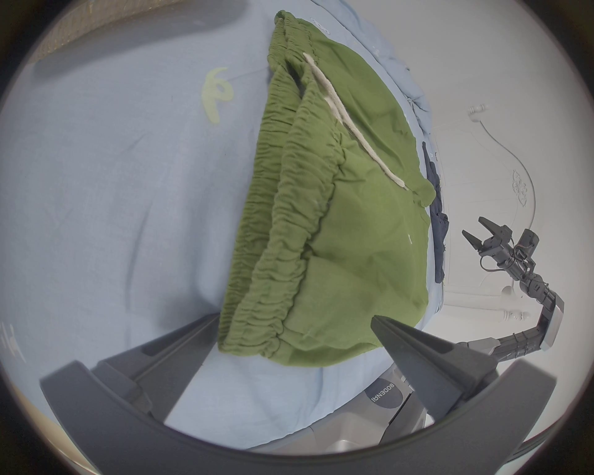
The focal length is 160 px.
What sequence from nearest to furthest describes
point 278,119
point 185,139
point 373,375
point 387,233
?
point 185,139
point 278,119
point 387,233
point 373,375

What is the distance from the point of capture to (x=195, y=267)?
7.1cm

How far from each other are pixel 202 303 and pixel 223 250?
0.030m

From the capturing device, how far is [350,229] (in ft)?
0.325

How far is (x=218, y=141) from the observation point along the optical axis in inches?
3.07

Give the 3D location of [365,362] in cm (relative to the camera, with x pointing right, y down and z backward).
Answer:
(9.1, 16.9, -17.2)

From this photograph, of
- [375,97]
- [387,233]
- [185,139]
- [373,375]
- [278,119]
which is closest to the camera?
[185,139]

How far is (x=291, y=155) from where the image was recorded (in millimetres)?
79

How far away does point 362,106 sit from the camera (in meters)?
0.134

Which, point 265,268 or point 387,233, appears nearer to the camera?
point 265,268

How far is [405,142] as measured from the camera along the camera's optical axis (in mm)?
236

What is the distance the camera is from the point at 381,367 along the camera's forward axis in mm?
211

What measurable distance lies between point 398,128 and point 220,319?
0.338m

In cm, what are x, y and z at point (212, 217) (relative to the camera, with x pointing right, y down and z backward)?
(-4.5, -1.0, -7.7)

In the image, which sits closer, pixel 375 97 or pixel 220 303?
pixel 220 303

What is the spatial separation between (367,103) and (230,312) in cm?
22.4

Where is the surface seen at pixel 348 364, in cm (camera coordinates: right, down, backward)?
(5.7, 14.3, -14.7)

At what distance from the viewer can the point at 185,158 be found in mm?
68

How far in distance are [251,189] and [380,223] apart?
0.092 m

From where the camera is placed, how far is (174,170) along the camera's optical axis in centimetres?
6.5

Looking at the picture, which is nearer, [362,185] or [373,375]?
[362,185]

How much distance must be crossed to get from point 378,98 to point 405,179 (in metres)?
0.129

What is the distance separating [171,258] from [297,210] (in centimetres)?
6.7
